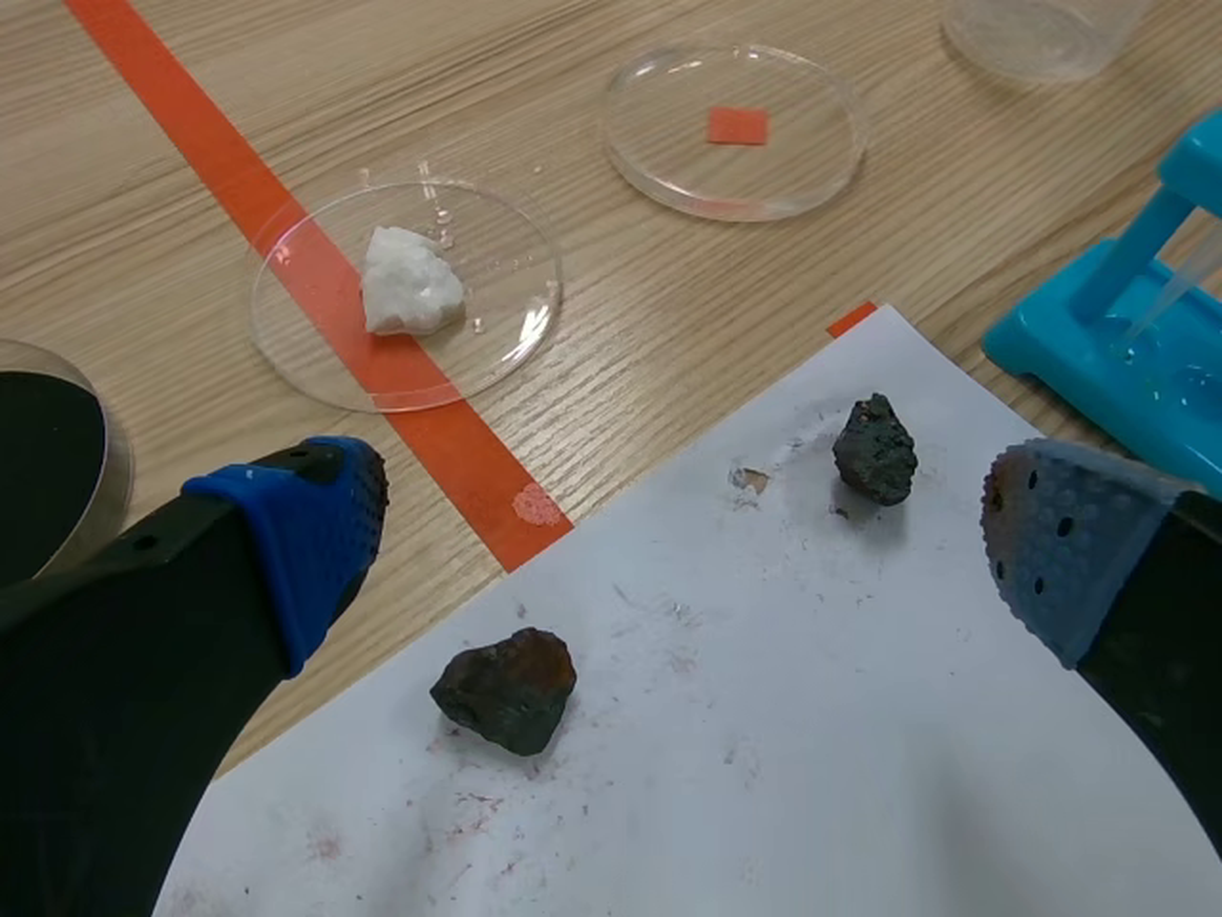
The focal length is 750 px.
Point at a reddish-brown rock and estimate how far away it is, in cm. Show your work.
Location: (506, 690)
Edges: (460, 653), (563, 712)
Apparent size = √((563 - 460)² + (712 - 653)²) = 119 px
Real size ≈ 2.4 cm
Depth = focal length · real size / apparent size = 750 · 2.4 / 119 = 15.1 cm
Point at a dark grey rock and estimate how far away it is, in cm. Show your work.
Location: (877, 449)
Edges: (850, 415), (902, 500)
Apparent size = √((902 - 850)² + (500 - 415)²) = 100 px
Real size ≈ 2.4 cm
Depth = focal length · real size / apparent size = 750 · 2.4 / 100 = 18.0 cm
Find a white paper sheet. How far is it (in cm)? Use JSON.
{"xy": [802, 767], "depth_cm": 15.8}
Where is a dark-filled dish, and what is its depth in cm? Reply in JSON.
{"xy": [121, 461], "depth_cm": 18.9}
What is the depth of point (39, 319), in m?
0.214
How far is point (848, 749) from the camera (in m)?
0.160
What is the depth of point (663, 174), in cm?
24.9
